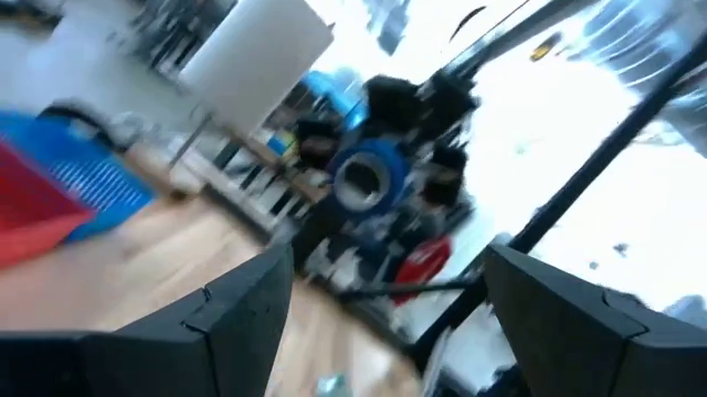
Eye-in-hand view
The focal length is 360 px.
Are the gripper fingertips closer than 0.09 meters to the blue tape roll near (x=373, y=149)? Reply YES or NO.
NO
